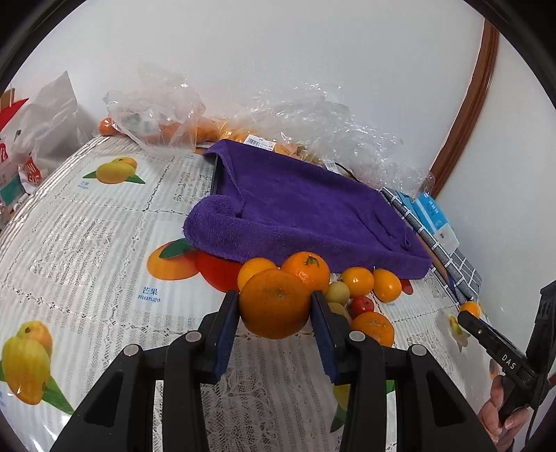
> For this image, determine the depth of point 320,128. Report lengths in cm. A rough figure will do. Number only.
43
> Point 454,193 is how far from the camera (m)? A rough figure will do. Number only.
0.55
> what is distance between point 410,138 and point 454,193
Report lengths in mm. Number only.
262
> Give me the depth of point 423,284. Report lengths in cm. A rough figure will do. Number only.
28
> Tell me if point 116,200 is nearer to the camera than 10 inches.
Yes
